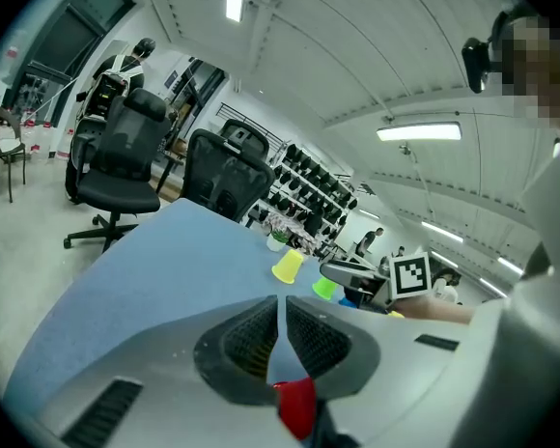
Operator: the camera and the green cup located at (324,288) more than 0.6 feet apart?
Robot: Yep
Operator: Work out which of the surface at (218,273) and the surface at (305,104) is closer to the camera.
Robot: surface at (218,273)
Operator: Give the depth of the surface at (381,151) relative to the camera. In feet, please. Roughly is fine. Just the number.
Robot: 8
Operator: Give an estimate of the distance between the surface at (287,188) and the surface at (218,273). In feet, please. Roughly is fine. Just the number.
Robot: 8
